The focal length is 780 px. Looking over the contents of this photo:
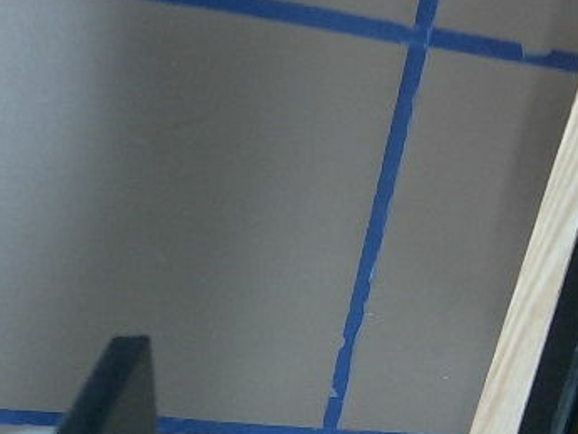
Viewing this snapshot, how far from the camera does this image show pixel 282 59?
1.178 feet

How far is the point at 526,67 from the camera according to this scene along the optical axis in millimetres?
374

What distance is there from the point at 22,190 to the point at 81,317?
0.236ft

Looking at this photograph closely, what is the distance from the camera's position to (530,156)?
39.2 cm

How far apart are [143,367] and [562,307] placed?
0.281 ft

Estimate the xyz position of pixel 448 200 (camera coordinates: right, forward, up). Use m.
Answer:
(0.082, 0.396, 0.009)

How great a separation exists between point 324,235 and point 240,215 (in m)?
0.044

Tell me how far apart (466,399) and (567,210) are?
8.66 inches

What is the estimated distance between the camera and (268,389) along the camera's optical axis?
0.426m

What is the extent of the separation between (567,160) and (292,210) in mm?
161

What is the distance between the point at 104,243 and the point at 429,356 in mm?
184

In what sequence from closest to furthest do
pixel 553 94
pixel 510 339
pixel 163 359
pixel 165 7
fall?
pixel 510 339, pixel 165 7, pixel 553 94, pixel 163 359

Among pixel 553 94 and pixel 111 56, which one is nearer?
pixel 111 56

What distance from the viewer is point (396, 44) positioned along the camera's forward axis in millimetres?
362

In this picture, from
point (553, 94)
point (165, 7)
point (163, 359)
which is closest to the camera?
point (165, 7)

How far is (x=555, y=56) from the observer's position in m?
0.374

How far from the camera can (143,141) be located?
1.204 feet

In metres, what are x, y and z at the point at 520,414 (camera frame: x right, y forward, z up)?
(0.079, 0.266, -0.067)

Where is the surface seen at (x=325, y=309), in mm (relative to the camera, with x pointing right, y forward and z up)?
(19, 411, -48)

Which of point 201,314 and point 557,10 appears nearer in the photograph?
point 557,10

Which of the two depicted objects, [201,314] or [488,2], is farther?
[201,314]

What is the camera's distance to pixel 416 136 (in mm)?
381

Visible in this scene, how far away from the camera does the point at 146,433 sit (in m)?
0.136
